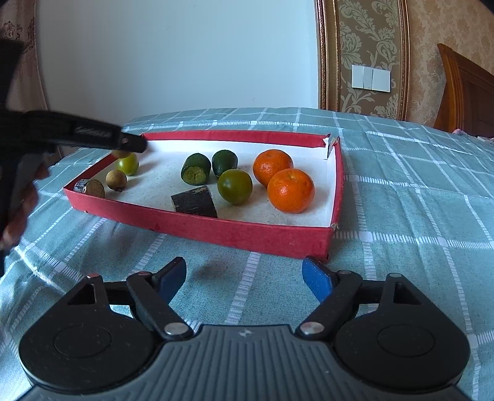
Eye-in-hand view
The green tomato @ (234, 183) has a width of 0.035 m.
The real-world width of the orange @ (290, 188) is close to 0.044 m.
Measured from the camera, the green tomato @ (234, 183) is 0.222 m away.
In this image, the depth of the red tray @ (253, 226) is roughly 0.160 m.
